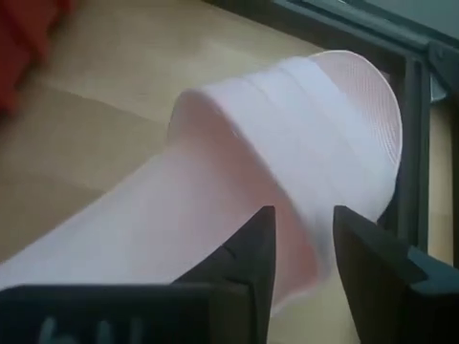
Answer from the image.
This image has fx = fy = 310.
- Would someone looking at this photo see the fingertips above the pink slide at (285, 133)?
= No.
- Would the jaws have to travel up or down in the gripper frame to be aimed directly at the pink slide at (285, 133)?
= up
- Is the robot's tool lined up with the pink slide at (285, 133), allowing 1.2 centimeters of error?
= No.
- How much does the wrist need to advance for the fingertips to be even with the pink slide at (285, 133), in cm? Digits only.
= 2.7
